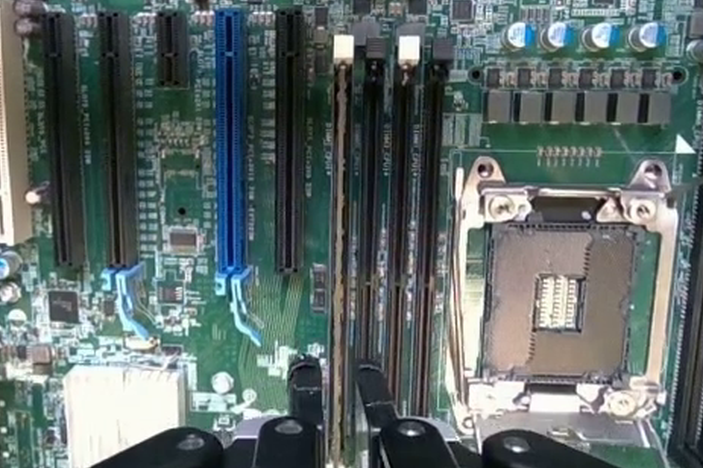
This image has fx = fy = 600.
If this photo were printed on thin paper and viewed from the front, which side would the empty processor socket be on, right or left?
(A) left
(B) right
B
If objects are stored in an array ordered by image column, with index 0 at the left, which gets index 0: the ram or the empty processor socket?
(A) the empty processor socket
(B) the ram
B
